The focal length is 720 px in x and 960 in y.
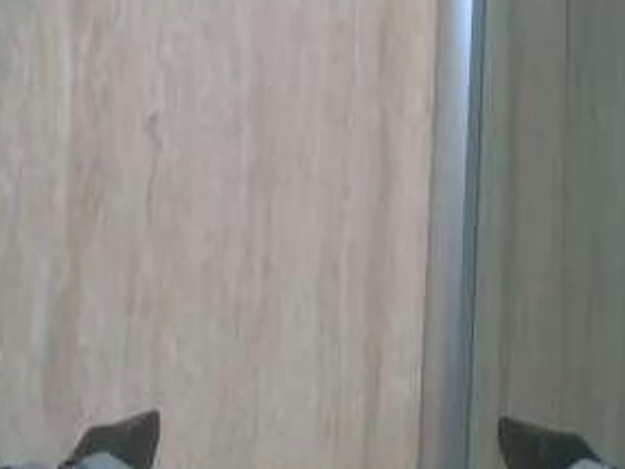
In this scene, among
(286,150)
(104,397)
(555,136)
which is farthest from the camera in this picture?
(555,136)

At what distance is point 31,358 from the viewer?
1.446 feet

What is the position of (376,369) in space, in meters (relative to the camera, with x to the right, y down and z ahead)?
(0.060, 0.093, 0.671)

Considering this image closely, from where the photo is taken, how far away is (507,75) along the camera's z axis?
28.69 inches

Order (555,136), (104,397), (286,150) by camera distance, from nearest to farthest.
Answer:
1. (104,397)
2. (286,150)
3. (555,136)

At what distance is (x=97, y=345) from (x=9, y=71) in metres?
0.144

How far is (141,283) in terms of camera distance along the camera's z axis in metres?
0.495

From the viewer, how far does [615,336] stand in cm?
63.6

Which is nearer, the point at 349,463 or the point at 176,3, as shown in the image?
the point at 176,3

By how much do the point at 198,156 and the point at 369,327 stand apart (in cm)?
22.0

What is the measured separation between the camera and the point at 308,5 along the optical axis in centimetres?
61.0

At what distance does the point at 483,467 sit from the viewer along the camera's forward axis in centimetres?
70.2

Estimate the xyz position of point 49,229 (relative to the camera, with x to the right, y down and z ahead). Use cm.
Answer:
(-16.6, -0.3, 44.9)

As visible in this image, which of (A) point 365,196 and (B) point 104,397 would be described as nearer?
(B) point 104,397

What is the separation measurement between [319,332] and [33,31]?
11.75 inches

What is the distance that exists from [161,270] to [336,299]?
182 mm

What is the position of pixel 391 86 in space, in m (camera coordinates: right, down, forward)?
(0.077, -0.108, 0.690)

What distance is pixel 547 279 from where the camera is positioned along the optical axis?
679mm

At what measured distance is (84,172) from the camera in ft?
1.526

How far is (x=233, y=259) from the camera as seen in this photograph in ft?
1.814

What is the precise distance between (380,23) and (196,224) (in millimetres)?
258

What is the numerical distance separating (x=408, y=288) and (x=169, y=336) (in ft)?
0.910

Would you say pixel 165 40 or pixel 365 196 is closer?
pixel 165 40
